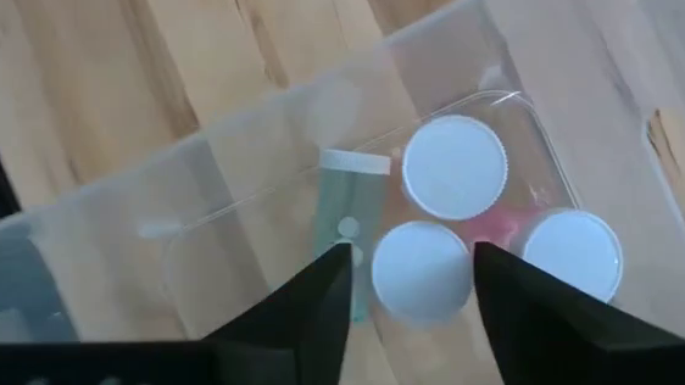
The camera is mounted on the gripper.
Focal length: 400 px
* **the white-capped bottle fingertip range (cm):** 1.0
